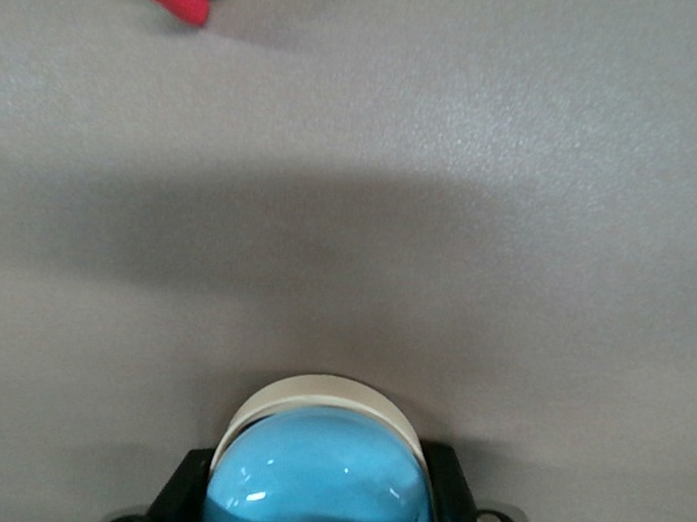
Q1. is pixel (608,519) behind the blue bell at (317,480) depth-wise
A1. Yes

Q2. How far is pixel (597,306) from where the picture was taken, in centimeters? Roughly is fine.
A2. Roughly 14cm from the viewpoint.

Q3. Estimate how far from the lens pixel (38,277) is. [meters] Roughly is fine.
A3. Looks like 0.15m.

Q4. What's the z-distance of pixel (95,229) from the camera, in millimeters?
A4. Close to 147mm.

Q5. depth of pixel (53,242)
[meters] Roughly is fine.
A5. The depth is 0.15m.

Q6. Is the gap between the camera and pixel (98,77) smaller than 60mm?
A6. No

